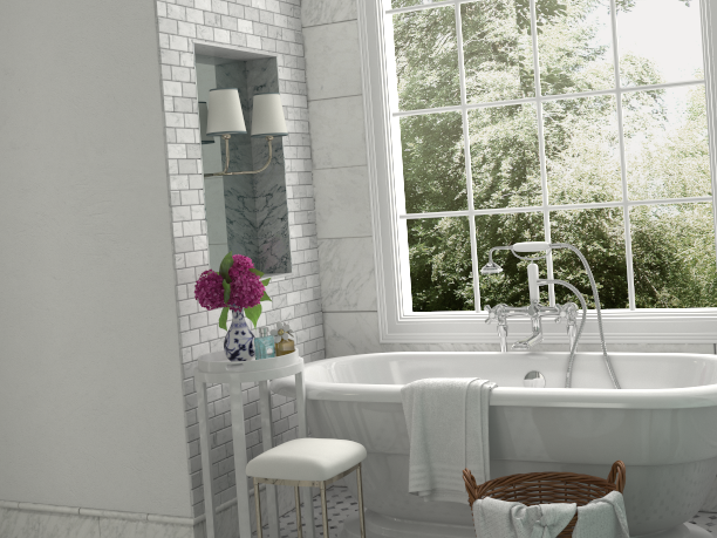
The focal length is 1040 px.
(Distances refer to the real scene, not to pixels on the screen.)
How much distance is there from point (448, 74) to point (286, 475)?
731 cm

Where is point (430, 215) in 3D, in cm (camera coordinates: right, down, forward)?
(36, -27, 520)

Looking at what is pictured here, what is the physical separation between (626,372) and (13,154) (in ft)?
9.59

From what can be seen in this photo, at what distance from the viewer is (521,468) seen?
4.02 metres

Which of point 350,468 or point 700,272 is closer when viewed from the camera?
point 350,468

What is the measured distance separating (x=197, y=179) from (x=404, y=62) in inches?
255

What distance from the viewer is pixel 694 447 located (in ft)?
12.4

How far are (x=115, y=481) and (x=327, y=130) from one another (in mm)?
2021

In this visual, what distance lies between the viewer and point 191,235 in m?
4.51

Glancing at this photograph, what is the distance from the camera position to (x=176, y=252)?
4.42 meters

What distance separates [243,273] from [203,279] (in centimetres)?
17

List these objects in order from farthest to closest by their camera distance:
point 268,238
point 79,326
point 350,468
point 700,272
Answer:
point 700,272
point 268,238
point 79,326
point 350,468

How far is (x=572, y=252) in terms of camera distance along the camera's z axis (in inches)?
396

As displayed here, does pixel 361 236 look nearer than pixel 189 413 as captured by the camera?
No

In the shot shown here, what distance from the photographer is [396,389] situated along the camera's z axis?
412cm

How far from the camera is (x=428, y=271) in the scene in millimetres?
10781

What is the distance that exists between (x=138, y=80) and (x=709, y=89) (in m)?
2.48

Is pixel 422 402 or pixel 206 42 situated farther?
pixel 206 42

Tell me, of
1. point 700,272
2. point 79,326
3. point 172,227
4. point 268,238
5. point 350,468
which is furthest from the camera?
point 700,272

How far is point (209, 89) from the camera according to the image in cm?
497

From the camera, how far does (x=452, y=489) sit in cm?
398

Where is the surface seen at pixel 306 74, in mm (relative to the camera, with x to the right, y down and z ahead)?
(-274, -1023, 5418)

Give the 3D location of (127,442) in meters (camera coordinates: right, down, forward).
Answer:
(-1.01, 0.76, 4.62)
